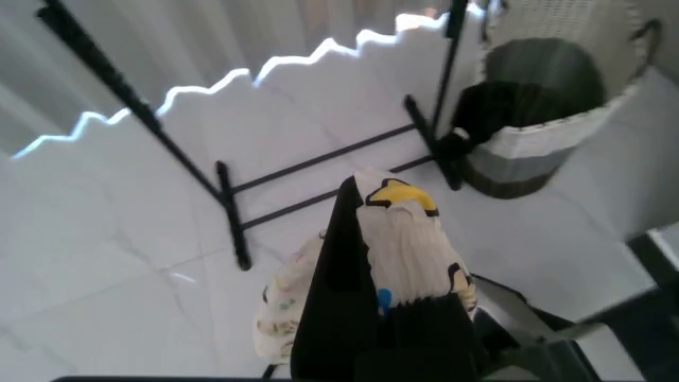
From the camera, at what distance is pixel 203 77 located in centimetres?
134.5

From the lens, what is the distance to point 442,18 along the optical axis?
4.785ft

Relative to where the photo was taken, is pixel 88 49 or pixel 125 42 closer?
pixel 88 49

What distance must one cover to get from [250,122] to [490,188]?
0.870m

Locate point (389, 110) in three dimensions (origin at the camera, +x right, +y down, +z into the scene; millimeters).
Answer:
(191, -307, 1278)

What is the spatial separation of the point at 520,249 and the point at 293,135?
2.742ft

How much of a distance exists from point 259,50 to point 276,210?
655 mm

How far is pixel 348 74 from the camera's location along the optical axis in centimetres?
137.1

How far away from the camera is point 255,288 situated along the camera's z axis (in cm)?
101.8

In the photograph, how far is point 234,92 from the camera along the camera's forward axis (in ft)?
4.506

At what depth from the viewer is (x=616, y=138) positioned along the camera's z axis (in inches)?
45.50

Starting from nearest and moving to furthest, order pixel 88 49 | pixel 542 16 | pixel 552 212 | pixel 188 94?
pixel 88 49 → pixel 542 16 → pixel 552 212 → pixel 188 94

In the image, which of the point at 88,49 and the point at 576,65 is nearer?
the point at 88,49

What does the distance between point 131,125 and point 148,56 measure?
0.946ft

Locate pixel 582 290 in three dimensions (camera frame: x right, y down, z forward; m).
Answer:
(0.685, 0.270, 0.959)

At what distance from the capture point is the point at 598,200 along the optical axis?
1.067 m

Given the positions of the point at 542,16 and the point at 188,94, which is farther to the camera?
the point at 188,94

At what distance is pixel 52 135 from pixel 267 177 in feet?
2.932

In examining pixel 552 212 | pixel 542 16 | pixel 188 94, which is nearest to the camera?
pixel 542 16

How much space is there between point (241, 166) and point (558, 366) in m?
1.046

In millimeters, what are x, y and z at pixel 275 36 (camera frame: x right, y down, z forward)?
(-243, -608, 1325)

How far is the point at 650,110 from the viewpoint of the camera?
1197 millimetres

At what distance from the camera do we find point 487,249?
1024 millimetres
